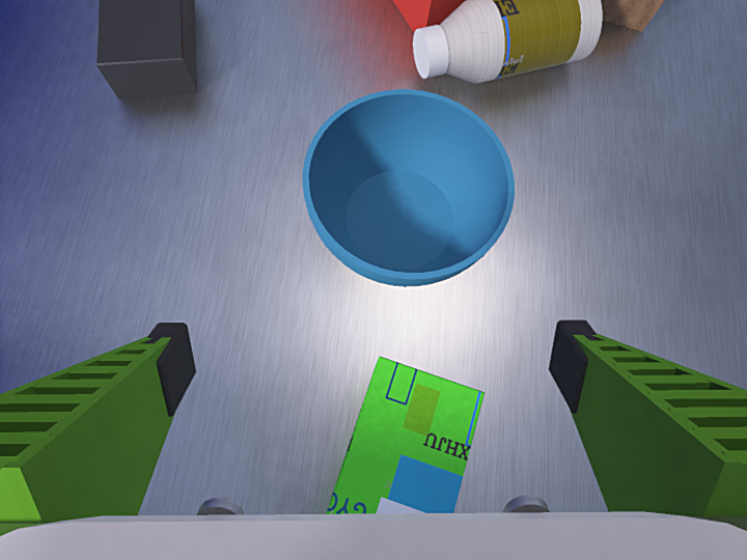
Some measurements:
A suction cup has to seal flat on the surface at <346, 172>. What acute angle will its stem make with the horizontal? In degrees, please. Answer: 33
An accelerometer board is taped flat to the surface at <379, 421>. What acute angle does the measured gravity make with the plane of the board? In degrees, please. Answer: 90
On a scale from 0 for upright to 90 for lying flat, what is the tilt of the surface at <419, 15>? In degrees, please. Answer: 0
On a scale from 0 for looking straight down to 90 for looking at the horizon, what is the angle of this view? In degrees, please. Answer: 18
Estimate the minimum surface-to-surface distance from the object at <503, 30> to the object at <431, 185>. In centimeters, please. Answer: 4
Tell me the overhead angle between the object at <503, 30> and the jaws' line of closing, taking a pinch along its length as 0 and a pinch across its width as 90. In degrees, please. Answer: 17
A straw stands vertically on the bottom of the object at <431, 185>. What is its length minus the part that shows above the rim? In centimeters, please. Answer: 5
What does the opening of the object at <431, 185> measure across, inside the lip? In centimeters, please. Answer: 11
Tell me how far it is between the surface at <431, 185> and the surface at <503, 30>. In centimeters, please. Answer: 10
